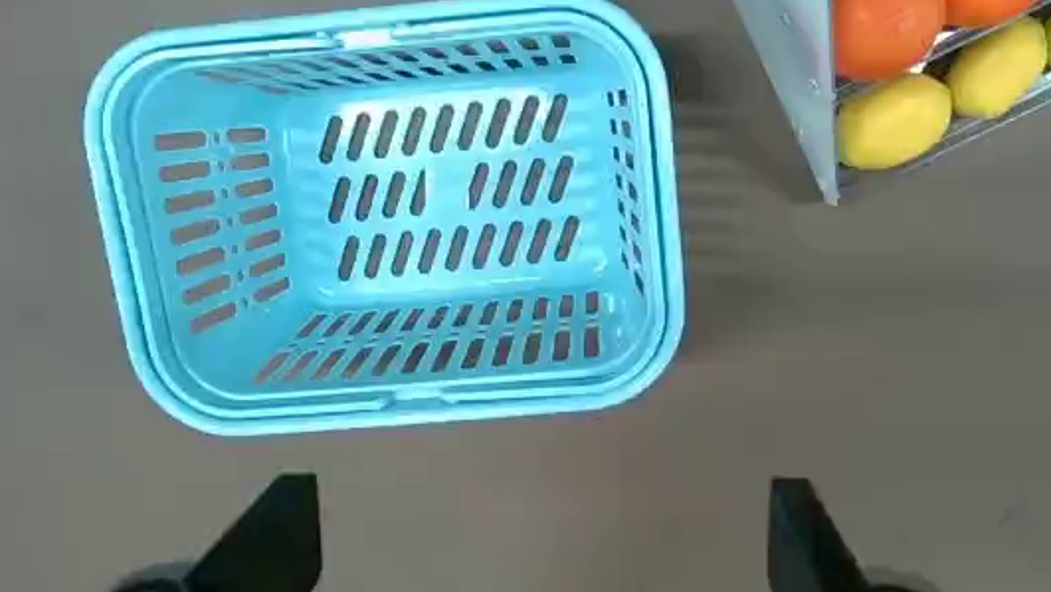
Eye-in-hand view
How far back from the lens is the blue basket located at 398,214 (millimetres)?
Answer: 604 millimetres.
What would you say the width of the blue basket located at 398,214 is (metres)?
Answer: 0.322 metres.
